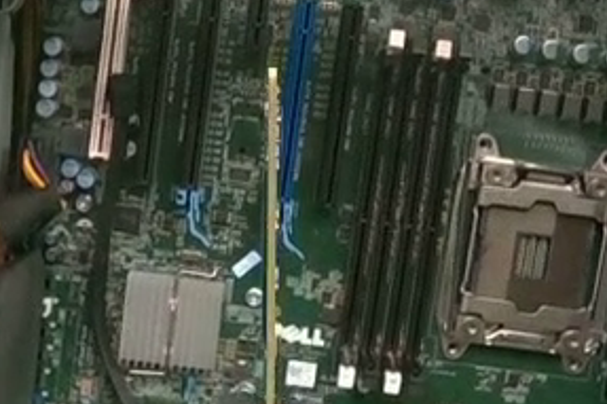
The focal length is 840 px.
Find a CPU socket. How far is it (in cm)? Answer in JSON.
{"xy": [536, 233], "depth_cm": 37.1}
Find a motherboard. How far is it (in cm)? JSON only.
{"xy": [493, 149], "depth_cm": 37.1}
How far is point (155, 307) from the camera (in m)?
0.37
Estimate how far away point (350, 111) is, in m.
0.37
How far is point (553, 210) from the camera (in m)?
0.37
